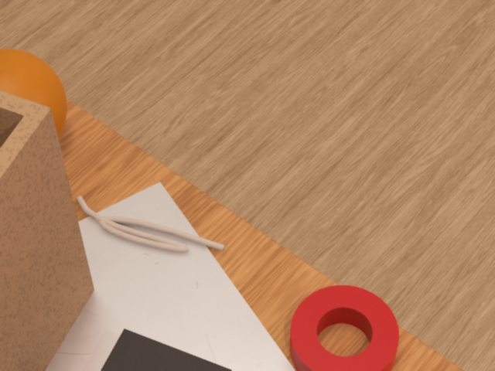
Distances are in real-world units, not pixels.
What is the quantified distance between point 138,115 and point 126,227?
1.216 m

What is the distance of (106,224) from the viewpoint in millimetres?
687

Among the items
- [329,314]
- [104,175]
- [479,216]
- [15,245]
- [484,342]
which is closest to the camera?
[15,245]

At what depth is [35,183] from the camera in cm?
53.8

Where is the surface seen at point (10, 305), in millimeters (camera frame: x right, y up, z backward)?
(-121, -62, -557)

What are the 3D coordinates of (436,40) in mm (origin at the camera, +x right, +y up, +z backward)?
(345, 265, -1986)

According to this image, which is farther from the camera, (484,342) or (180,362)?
(484,342)

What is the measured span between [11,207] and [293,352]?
19.2 cm

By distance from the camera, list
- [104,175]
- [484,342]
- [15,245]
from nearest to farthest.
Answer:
[15,245] < [104,175] < [484,342]

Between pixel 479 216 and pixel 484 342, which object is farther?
pixel 479 216

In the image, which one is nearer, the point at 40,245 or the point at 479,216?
the point at 40,245

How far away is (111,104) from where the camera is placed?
1.903 metres

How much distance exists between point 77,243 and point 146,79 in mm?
1345

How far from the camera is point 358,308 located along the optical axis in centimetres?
63.2

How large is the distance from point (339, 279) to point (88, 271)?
1.072m

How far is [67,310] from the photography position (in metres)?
0.633

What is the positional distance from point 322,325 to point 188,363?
10.3cm

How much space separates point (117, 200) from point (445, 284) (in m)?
1.059

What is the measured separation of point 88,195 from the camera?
0.707 meters

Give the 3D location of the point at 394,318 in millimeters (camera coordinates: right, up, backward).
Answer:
(85, -77, -628)

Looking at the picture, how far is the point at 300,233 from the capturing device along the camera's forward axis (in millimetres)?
1737

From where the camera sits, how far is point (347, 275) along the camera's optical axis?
1689mm

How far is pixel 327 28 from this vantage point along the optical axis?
200.8 cm
